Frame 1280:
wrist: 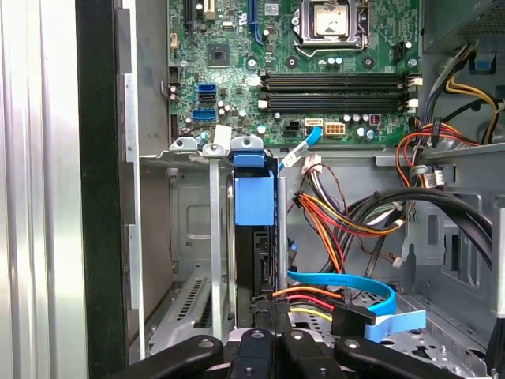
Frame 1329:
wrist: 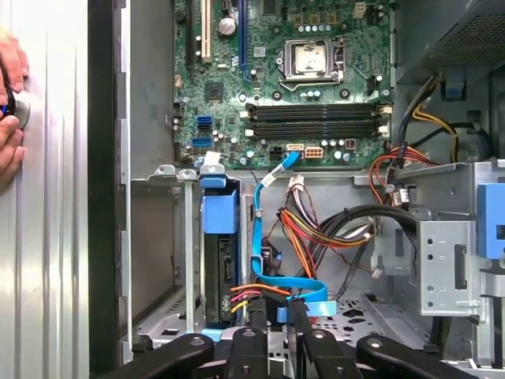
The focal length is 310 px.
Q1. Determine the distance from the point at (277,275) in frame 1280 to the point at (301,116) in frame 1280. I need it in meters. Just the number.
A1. 0.179

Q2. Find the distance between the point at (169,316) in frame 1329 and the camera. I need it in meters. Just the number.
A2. 0.259

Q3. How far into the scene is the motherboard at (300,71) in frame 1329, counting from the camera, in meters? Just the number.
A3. 0.349

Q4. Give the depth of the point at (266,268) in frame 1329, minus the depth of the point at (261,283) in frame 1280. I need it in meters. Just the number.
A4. 0.160

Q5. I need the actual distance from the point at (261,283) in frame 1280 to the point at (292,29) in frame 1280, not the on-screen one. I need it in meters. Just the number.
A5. 0.251

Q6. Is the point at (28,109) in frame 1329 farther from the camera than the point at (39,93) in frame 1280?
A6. yes

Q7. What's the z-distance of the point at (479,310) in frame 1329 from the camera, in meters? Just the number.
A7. 0.197

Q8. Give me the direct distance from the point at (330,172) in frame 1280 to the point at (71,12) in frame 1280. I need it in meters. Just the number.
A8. 0.249

